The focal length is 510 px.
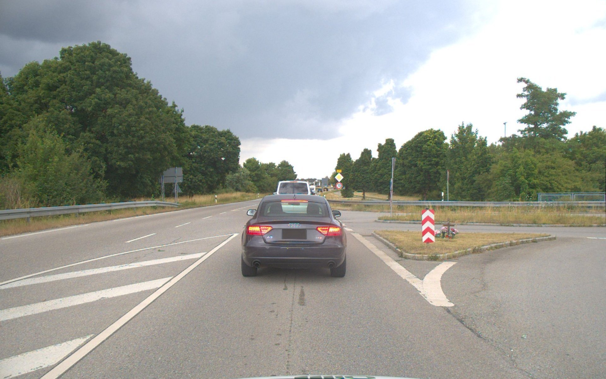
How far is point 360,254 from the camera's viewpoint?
1199 cm

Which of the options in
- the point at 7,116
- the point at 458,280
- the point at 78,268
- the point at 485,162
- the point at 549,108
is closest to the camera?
the point at 458,280

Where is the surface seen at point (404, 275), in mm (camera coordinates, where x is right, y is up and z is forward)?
(1739, -1528, 9202)

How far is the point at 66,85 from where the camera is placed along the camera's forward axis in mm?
38637

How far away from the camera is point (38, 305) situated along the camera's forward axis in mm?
6550

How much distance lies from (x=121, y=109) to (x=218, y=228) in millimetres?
20288

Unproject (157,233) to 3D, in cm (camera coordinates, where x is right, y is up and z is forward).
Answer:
(-517, -155, 1755)

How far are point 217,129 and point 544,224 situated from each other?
55188 mm

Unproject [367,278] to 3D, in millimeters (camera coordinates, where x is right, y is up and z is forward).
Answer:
(1025, -1513, 8760)

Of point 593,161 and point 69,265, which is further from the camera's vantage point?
point 593,161

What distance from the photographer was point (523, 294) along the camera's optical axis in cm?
747

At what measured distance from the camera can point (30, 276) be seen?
8.64m

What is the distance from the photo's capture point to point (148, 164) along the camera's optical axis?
3973 centimetres

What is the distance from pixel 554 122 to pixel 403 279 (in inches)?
1437

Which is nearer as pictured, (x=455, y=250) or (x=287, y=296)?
(x=287, y=296)

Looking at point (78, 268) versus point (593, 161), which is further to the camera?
point (593, 161)

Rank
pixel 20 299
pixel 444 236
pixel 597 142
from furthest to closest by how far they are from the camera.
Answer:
pixel 597 142 → pixel 444 236 → pixel 20 299

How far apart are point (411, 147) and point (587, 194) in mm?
31790

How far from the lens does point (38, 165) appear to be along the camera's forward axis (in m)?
23.6

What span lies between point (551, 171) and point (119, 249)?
3303cm

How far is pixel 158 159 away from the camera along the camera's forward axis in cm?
4042

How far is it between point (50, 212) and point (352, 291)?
16.2 metres

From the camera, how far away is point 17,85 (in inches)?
1612
